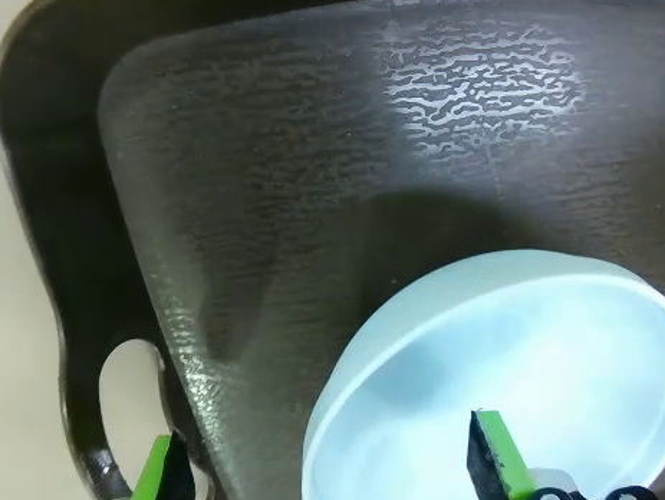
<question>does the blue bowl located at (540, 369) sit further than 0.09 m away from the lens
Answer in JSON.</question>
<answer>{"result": true}</answer>
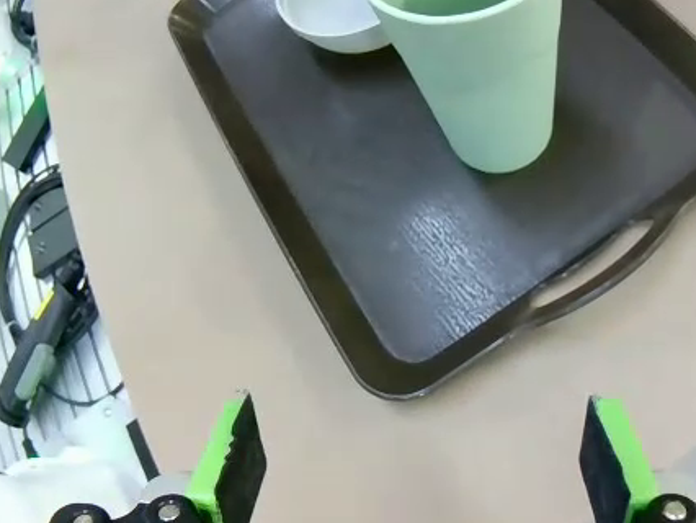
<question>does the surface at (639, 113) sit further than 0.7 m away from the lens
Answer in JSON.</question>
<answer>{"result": false}</answer>
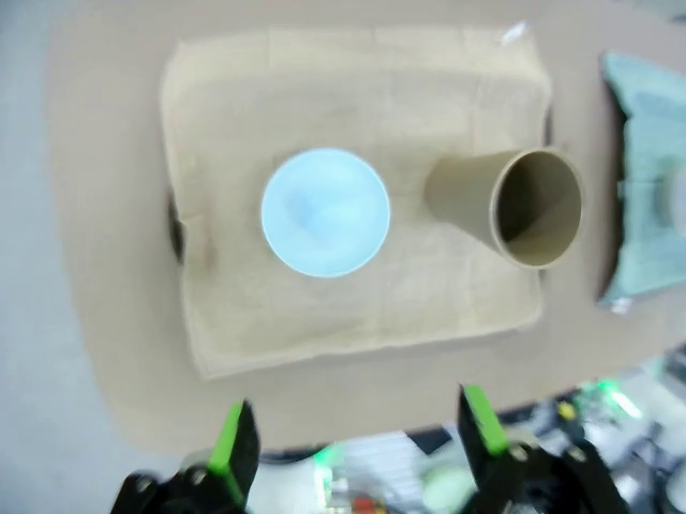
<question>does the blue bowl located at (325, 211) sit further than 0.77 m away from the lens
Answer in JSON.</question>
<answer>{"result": false}</answer>
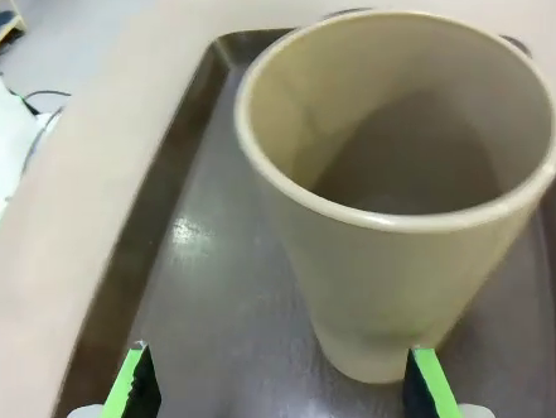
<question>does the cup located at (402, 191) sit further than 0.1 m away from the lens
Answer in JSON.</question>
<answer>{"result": true}</answer>
